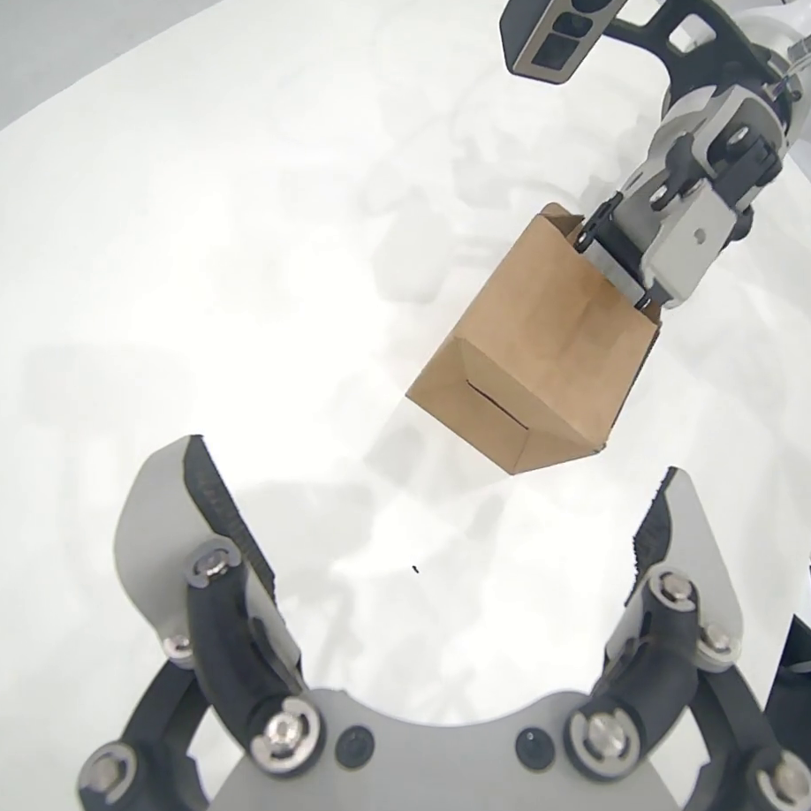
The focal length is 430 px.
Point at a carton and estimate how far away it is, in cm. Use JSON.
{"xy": [527, 365], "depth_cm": 17.7}
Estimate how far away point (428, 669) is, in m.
0.215
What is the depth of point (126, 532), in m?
0.077
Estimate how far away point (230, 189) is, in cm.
22.2
